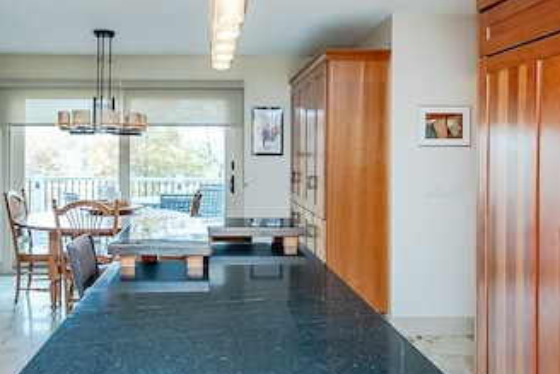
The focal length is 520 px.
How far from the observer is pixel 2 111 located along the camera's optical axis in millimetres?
5049

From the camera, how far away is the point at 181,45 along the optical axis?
4864 millimetres

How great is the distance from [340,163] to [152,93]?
88.9 inches

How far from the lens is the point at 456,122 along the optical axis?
161 inches

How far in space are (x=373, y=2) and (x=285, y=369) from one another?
3.21 metres

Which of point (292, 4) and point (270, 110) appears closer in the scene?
point (292, 4)

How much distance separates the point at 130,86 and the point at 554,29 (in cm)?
397

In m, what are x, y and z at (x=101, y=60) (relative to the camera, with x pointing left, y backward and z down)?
(1.85, -5.08, -1.31)

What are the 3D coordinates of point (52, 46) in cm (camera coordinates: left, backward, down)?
(224, -474, -138)

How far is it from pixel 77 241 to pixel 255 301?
899mm

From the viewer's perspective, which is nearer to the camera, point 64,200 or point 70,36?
point 70,36

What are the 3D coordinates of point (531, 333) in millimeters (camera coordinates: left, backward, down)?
(-1060, -2478, 632)

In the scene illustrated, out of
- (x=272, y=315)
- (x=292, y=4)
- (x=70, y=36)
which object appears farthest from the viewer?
(x=70, y=36)

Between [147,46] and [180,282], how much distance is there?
3.64 metres

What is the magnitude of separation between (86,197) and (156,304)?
418cm

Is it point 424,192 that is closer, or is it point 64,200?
point 424,192

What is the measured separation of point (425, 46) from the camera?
4.03m

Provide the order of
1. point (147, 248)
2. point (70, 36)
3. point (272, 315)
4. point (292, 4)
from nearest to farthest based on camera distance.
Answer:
point (272, 315)
point (147, 248)
point (292, 4)
point (70, 36)

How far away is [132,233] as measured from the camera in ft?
7.14

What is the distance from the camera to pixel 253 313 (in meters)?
1.48

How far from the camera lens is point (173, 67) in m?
5.30

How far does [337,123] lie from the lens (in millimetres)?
4132

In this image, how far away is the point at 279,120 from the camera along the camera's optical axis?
18.0 ft
